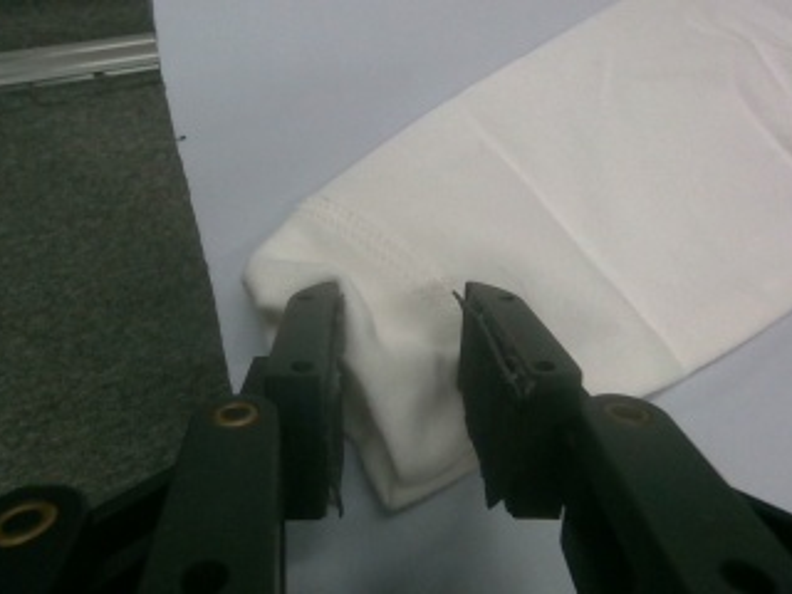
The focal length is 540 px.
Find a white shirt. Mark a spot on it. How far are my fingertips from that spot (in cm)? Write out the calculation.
Where the fingertips would meet: at (395, 332), depth ≈ 11.4 cm
White shirt: at (619, 186), depth ≈ 14.3 cm
Ahead = object depth - fingertip depth = 14.3 - 11.4 = 2.9 cm
Right of the fingertips ≈ 6.2 cm
Down from the fingertips ≈ -3.7 cm
Distance = √(ahead² + right² + down²) = √(2.9² + 6.2² + (-3.7)²) = 7.8 cm
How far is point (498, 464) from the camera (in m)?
0.08
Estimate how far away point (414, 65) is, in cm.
15.4
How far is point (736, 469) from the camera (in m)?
0.11
